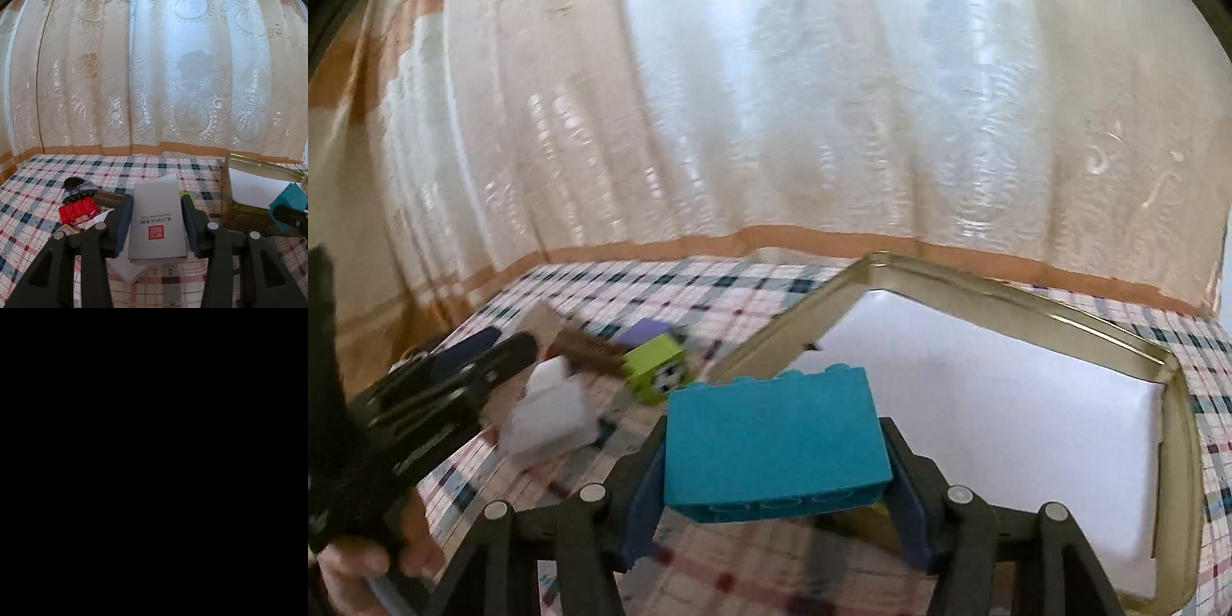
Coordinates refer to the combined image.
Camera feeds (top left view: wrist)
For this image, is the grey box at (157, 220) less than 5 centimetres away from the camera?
No
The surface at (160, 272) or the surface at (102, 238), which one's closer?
The surface at (102, 238)
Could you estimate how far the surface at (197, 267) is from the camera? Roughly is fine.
13 centimetres
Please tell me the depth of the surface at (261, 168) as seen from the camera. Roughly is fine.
31 centimetres
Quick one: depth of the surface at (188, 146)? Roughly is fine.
41 centimetres
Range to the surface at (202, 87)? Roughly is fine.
33 centimetres
